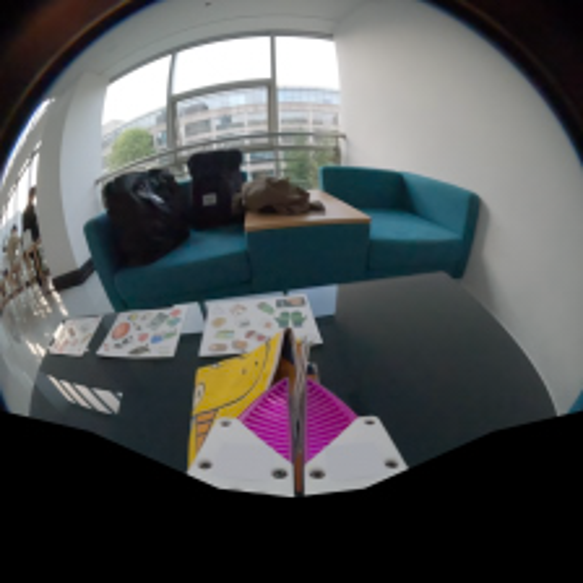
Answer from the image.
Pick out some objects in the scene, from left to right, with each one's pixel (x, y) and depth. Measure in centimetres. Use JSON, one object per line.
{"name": "black backpack", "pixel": [147, 209], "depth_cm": 69.9}
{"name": "white sticker sheet", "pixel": [147, 334], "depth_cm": 39.3}
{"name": "black backpack", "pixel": [217, 178], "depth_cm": 100.9}
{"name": "white sticker sheet", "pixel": [240, 326], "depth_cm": 41.2}
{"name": "brown jacket", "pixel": [264, 193], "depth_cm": 78.0}
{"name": "wooden side table", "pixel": [329, 245], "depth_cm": 80.3}
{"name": "teal sofa", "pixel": [417, 225], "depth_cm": 101.2}

